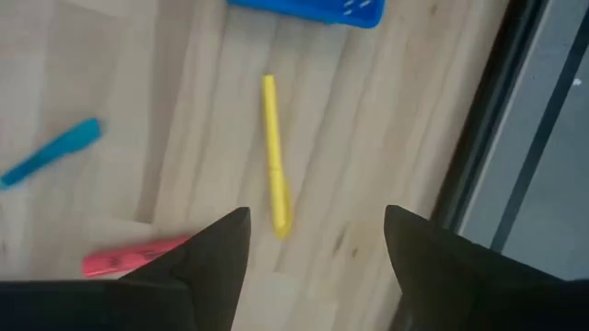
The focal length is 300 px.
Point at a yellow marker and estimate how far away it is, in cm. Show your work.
Pixel: (279, 185)
Opposite edges: (269, 75), (284, 237)
Size in the image = sqrt((284 - 269)^2 + (237 - 75)^2) = 163 px
Physical size ≈ 13.8 cm
Distance from the camera = focal length * physical size / size in the image = 300 * 13.8 / 163 = 25.4 cm
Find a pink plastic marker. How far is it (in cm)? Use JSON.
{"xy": [105, 262], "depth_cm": 23.7}
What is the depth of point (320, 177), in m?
0.266
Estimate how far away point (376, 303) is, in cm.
30.5
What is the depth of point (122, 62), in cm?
22.0
